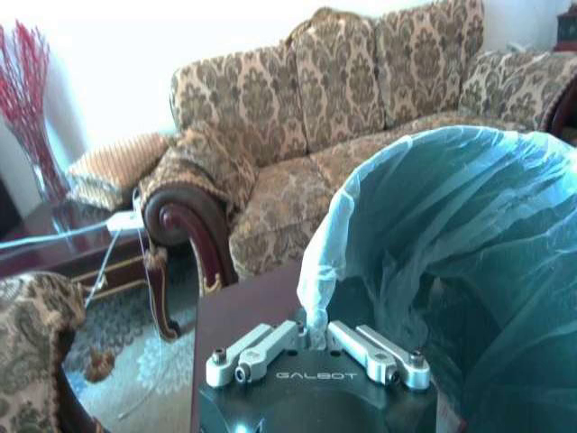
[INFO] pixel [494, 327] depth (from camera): 1 foot
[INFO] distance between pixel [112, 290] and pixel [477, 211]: 5 feet
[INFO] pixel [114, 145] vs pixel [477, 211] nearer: pixel [477, 211]
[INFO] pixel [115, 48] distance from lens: 6 feet
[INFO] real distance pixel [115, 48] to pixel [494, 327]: 7 feet
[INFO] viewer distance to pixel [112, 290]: 4 feet
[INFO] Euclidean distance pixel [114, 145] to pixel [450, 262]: 6 feet
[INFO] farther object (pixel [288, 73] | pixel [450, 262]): pixel [288, 73]
